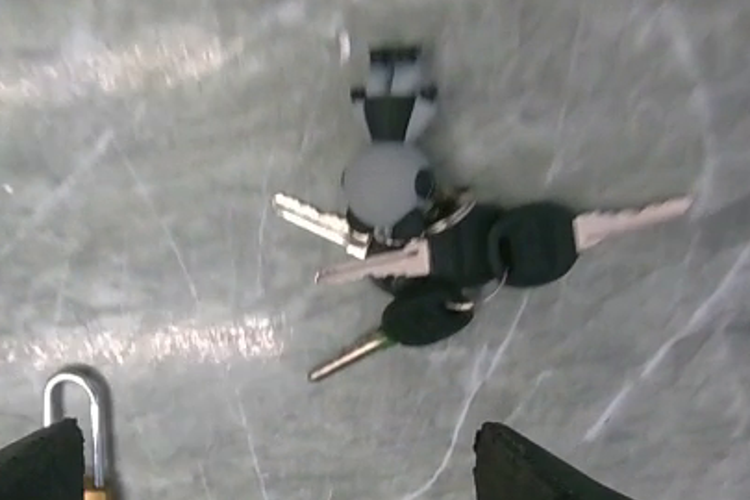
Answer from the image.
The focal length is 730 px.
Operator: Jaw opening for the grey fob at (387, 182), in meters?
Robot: I'd say 0.028 m.
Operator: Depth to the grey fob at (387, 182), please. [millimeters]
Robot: The depth is 218 mm.
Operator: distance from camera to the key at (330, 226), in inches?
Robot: The key at (330, 226) sits about 9.7 in away.
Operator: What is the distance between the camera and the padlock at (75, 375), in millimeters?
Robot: 278 mm.
